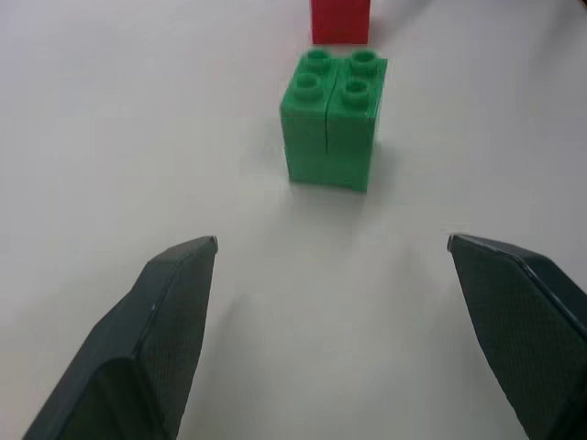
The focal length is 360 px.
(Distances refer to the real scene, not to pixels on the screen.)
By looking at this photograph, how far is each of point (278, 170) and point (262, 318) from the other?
63 mm

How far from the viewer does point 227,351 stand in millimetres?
105

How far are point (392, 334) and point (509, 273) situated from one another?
0.04 metres

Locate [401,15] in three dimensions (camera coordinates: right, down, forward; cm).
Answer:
(6.2, -11.9, 20.6)

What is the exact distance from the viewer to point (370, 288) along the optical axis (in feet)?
0.38

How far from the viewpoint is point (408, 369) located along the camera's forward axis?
0.317 ft

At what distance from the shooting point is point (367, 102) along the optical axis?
0.12 metres

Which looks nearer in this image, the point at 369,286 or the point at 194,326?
the point at 194,326

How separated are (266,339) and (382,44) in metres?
0.16

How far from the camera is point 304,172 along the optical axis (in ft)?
0.46

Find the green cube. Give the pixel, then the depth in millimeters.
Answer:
(330, 118), 116 millimeters

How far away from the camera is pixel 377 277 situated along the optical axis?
11.7 centimetres

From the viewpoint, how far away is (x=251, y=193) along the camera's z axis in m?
0.14

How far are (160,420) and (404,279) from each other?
0.08 meters

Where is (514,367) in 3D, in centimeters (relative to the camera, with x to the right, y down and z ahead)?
(4.5, 3.0, 7.2)

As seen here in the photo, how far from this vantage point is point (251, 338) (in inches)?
4.25

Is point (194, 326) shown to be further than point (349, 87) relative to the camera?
No

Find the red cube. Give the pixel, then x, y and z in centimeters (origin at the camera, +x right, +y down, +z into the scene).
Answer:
(339, 20), at (2.4, -10.6, 18.8)
